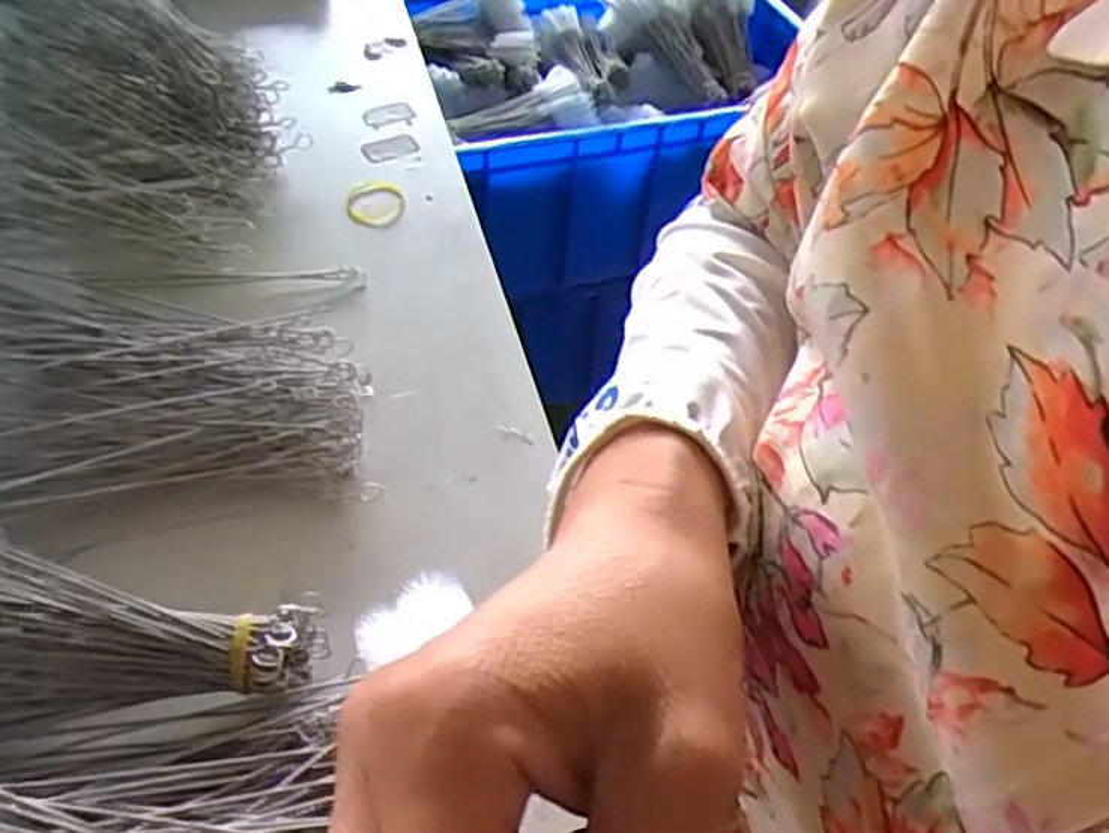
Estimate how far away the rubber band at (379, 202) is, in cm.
53.7
